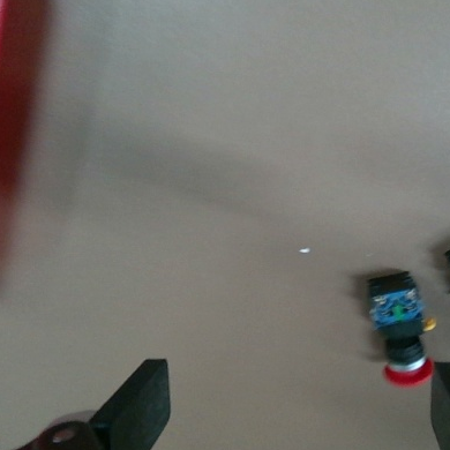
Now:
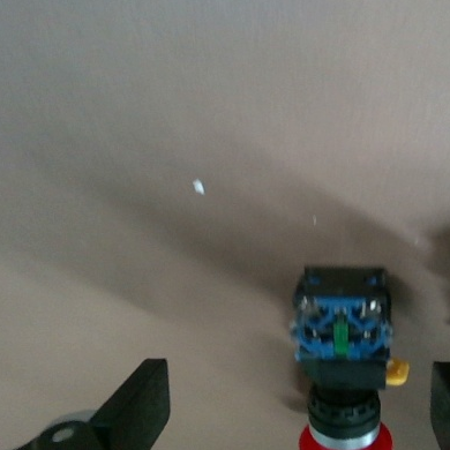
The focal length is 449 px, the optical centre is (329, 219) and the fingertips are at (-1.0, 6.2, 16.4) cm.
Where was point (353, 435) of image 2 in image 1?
[412, 361]
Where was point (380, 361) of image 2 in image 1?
[418, 320]
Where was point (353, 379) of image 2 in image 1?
[407, 331]
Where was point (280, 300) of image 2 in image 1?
[359, 300]
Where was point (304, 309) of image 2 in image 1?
[376, 302]
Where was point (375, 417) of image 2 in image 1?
[421, 349]
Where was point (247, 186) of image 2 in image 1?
[330, 245]
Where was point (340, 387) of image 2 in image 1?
[402, 337]
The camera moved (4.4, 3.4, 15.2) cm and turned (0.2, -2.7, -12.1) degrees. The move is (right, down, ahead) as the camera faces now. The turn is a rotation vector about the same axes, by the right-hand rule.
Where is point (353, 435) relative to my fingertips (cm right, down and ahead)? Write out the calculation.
Match in image 1: (412, 361)
Lens distortion: small
Corrected for the turn = (412, 361) rotated by (-0.2, 2.7, 12.1) degrees = (402, 381)
Shift in y = 381 - 435 = -54 px
Pixels from centre = 381 - 219 = 162 px
Depth = (focal length * move down - pixels from centre * move ahead) / shift = (449 * 3.4 - 162 * 15.2) / (-54) = (1526.6 - 2462.4) / (-54) = -935.8 / (-54) = 17.3 cm
Right of the camera = (x - centre x) * depth / focal length = (353 - 329) * 17.3 / 449 = 0.9 cm
Down from the camera = (y - centre y) * depth / focal length = (435 - 219) * 17.3 / 449 = 8.3 cm
Offset = (right, down, depth) - fingertips = (0.9, 8.3, 17.3) - (-1.0, 6.2, 16.4) = (1.9, 2.1, 0.9) cm
Between the fingers? no
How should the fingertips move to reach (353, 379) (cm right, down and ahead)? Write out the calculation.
Match in image 1: (407, 331)
Lens distortion: small
Corrected for the turn = (407, 331) rotated by (-0.2, 2.7, 12.1) degrees = (403, 350)
Shift in x = 403 - 353 = 50 px
Pixels from centre = 403 - 329 = 74 px
Depth = (focal length * move right - pixels from centre * move ahead) / shift = (449 * 4.4 - 74 * 15.2) / 50 = (1975.6 - 1124.8) / 50 = 850.8 / 50 = 17.0 cm
Right of the camera = (x - centre x) * depth / focal length = (353 - 329) * 17.0 / 449 = 0.9 cm
Down from the camera = (y - centre y) * depth / focal length = (379 - 219) * 17.0 / 449 = 6.1 cm
Offset = (right, down, depth) - fingertips = (0.9, 6.1, 17.0) - (-1.0, 6.2, 16.4) = (1.9, -0.1, 0.6) cm
Between the fingers? maybe
